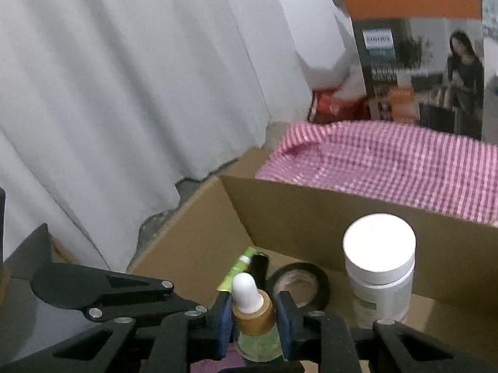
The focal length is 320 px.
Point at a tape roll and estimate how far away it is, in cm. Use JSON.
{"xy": [303, 280], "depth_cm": 33.9}
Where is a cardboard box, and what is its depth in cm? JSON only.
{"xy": [479, 297], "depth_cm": 23.0}
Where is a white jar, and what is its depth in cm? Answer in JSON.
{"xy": [379, 245], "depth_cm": 21.4}
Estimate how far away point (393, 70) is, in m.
0.908
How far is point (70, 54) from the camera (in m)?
0.849
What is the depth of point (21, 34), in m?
0.685
